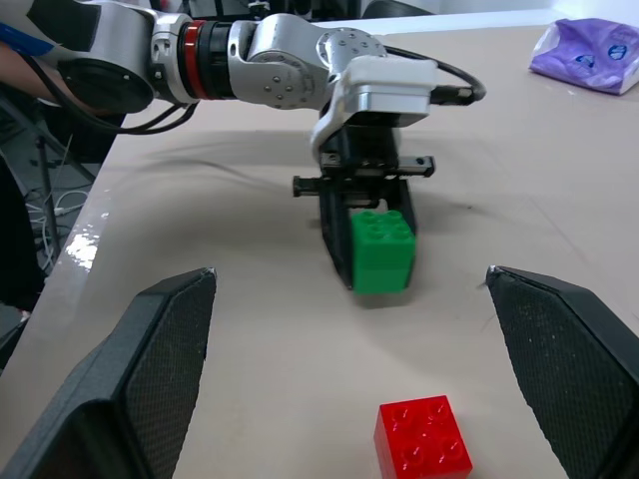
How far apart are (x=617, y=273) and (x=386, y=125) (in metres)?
0.185

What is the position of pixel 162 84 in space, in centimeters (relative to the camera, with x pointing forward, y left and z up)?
(29.3, 11.3, 11.6)

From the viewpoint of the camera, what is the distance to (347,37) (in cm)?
27.9

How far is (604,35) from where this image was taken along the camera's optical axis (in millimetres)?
480

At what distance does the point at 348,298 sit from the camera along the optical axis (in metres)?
0.251

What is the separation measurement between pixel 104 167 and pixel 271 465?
1.120ft

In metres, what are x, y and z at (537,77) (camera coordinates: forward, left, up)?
(0.532, -0.305, 0.221)

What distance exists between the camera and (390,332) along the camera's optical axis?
0.230 meters

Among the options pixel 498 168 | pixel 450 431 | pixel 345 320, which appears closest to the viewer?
pixel 450 431

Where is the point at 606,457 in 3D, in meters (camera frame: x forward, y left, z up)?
(0.063, -0.047, -0.035)

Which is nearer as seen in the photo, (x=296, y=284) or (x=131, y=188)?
(x=296, y=284)

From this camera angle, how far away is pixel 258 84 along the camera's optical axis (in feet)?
0.931

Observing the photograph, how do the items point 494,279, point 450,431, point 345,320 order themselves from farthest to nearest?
point 345,320
point 450,431
point 494,279

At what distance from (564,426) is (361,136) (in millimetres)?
210

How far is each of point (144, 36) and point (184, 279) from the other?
0.859ft

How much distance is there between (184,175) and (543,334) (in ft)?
1.144

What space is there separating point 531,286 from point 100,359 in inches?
3.31

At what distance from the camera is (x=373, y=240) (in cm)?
22.3

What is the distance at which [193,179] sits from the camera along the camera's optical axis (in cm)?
36.8

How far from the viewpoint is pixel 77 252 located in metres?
0.309

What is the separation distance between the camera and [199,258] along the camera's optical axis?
293 millimetres

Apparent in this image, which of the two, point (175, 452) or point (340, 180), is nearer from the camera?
point (175, 452)

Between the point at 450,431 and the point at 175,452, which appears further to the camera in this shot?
the point at 450,431
